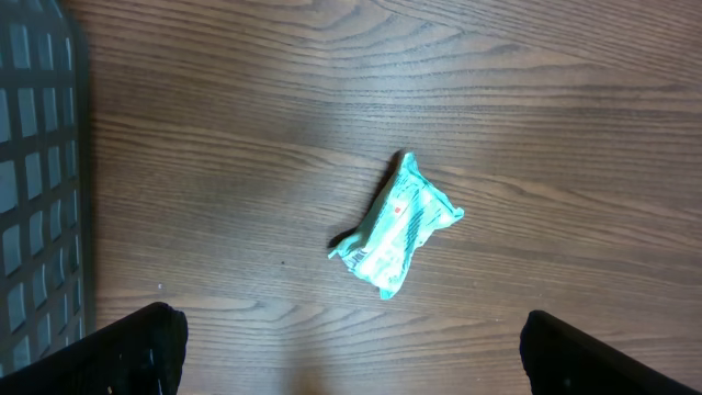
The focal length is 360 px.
- Is the robot's tool lined up with the teal packet at (412, 210), allowing 50 millimetres of error?
- No
- Along the gripper's forward direction, how far do the fingertips have left to the dark grid basket at (47, 307)? A rough figure will do. Say it as you would aloud.
- One hundred eight millimetres
- I need the approach-axis distance from the fingertips to the teal packet at (412, 210). A rough figure will do. Say it as you would aloud.
- Two hundred six millimetres
- Could you tell me how far to the left or right the dark grid basket at (47, 307) is from the fingers? A rough figure will do. Say it as you would aloud.
- Left two hundred two millimetres
